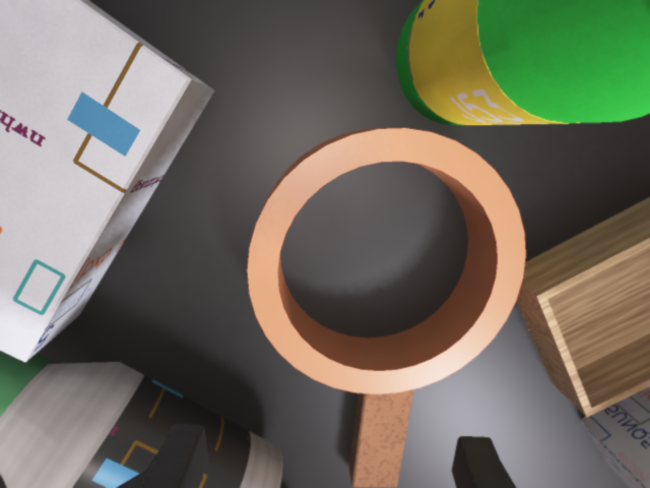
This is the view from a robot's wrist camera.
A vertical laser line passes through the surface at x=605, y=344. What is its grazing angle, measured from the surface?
approx. 90°
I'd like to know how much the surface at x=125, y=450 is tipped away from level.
approx. 48°
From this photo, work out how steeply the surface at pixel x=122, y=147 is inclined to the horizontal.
approx. 0°
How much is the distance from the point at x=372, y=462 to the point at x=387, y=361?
approx. 5.5 cm
